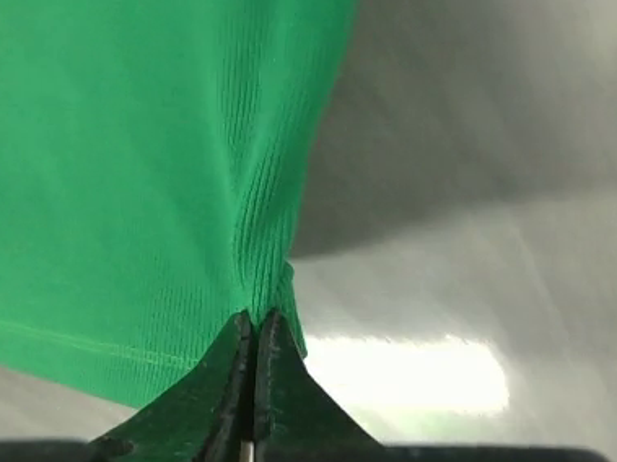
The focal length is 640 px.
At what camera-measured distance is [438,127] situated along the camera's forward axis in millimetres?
247

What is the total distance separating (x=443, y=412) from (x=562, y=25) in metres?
0.151

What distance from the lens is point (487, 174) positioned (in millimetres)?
240

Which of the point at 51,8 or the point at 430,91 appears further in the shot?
the point at 51,8

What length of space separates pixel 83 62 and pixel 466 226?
183mm

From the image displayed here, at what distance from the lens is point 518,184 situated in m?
0.235

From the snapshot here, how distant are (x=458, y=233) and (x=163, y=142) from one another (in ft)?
0.422

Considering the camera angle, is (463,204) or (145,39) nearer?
(463,204)

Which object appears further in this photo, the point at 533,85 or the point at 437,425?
the point at 437,425

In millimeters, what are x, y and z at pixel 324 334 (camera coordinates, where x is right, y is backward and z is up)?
(7, -278, -45)

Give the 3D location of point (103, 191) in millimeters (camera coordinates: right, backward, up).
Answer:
(-93, -288, 18)

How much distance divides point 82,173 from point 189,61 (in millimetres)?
77

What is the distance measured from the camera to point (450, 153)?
24.6cm

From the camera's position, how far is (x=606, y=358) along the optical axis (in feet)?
0.743

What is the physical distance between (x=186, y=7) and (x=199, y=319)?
0.422ft

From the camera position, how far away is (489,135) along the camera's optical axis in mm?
239

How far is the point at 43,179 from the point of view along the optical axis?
11.79 inches

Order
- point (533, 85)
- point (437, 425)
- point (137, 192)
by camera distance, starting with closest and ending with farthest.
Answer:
point (533, 85)
point (437, 425)
point (137, 192)

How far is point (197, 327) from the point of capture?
0.890 ft

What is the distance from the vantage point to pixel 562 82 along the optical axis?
0.740 feet

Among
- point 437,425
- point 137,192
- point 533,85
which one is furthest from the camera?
point 137,192

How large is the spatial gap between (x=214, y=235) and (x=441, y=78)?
11.0 cm

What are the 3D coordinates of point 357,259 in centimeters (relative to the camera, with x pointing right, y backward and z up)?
(2.0, -26.8, -1.2)
